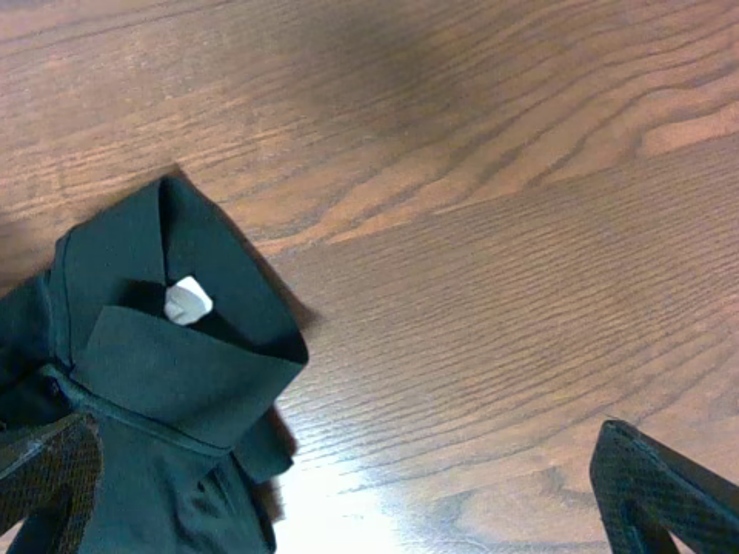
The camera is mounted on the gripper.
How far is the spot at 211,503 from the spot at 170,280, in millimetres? Just about 136 millimetres.
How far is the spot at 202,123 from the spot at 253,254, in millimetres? Just about 100 millimetres.
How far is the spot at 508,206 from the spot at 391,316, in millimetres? Just about 108 millimetres.
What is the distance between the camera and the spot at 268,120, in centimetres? 34.6 centimetres or so.
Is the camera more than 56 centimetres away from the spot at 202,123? No.
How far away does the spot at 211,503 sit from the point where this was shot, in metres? Estimated at 0.280 metres.
